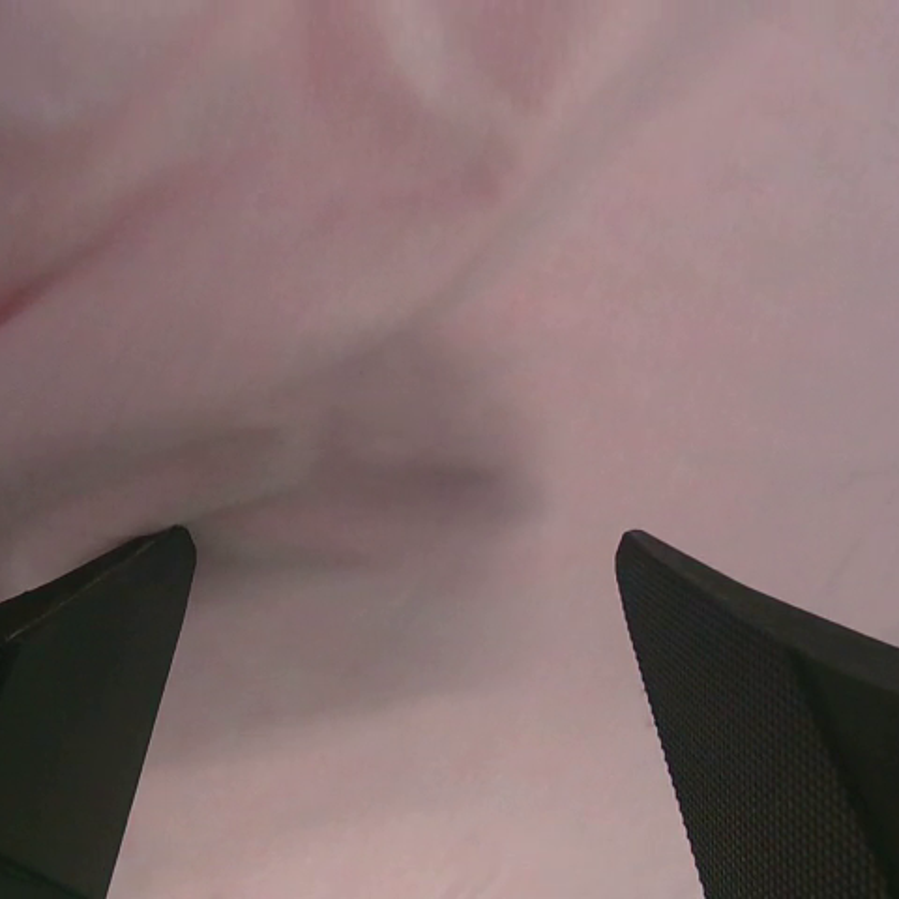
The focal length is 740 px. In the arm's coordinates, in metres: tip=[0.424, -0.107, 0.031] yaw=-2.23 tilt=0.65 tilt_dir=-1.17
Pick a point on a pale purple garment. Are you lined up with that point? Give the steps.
Pale purple garment: at (409, 298)
Going straight down, the gripper lands at: (373, 515)
Gap right in the image ≈ 0.008 m
Gap up in the image ≈ 0.047 m
Image right, in the arm's axes = (cos(yaw), sin(yaw)) = (cos(-2.23), sin(-2.23)) = (-0.612, -0.790)
Image up, in the arm's axes = (-sin(yaw), cos(yaw)) = (0.790, -0.612)
Move = gap right × image right + gap up × image up = 0.008 × (-0.612, -0.790) + 0.047 × (0.790, -0.612) = (0.032, -0.035) m
Target = tip + move = (0.424, -0.107) + (0.032, -0.035) = (0.456, -0.142) m
Length of the move = √(0.032² + (-0.035)²) = 0.047 m
Lined up (within 0.02 m)? 0.047 ≥ 0.02, so no
